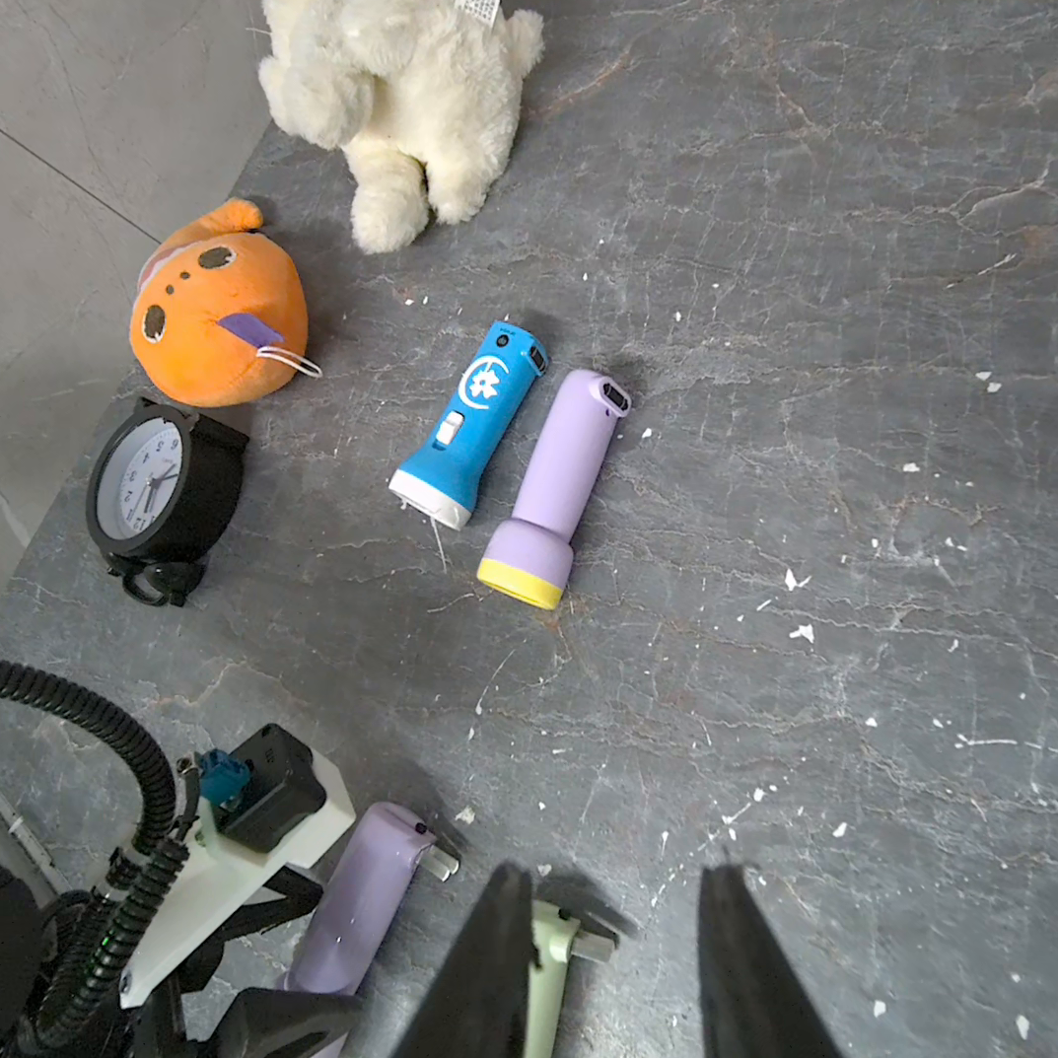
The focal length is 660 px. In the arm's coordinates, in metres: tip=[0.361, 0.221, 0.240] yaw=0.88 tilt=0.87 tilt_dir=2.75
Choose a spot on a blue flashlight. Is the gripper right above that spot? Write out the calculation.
Blue flashlight: pixel (442, 470)
Where the gripper would land: (792, 814)
Error right in the image ≈ -0.170 m
Error up in the image ≈ 0.160 m
Image right, in the arm's axes = (cos(yaw), sin(yaw)) = (cos(0.88), sin(0.88)) = (0.637, 0.771)
Image up, in the arm's axes = (-sin(yaw), cos(yaw)) = (-0.771, 0.637)
Move = error right × image right + error up × image up = -0.170 × (0.637, 0.771) + 0.160 × (-0.771, 0.637) = (-0.232, -0.029) m
Goal = tip + move = (0.361, 0.221) + (-0.232, -0.029) = (0.129, 0.192) m
Distance to move = √((-0.232)² + (-0.029)²) = 0.234 m
Lined up (within 0.02 m)? 0.234 ≥ 0.02, so no
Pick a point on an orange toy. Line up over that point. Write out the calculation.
Orange toy: pixel (218, 318)
Where the gripper would land: (792, 814)
Error right in the image ≈ -0.315 m
Error up in the image ≈ 0.261 m
Image right, in the arm's axes = (cos(yaw), sin(yaw)) = (cos(0.88), sin(0.88)) = (0.637, 0.771)
Image up, in the arm's axes = (-sin(yaw), cos(yaw)) = (-0.771, 0.637)
Move = error right × image right + error up × image up = -0.315 × (0.637, 0.771) + 0.261 × (-0.771, 0.637) = (-0.402, -0.077) m
Goal = tip + move = (0.361, 0.221) + (-0.402, -0.077) = (-0.041, 0.144) m
Distance to move = √((-0.402)² + (-0.077)²) = 0.409 m
Lined up to begin with (within 0.02 m)? 0.409 ≥ 0.02, so no
